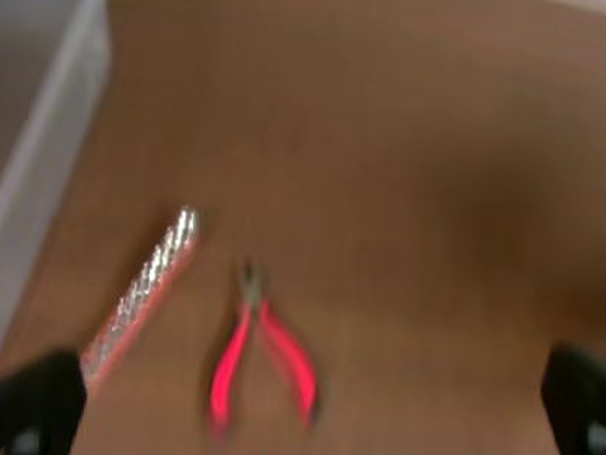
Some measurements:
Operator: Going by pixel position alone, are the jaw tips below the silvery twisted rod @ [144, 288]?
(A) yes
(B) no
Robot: (A) yes
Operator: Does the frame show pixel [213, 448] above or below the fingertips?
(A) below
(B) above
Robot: (A) below
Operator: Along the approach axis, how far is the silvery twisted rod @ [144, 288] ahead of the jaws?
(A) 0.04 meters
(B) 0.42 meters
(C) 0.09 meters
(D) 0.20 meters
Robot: (D) 0.20 meters
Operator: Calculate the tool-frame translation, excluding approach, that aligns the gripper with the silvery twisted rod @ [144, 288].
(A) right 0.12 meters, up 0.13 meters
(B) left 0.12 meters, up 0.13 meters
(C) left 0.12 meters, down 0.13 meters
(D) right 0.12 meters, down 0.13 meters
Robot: (C) left 0.12 meters, down 0.13 meters
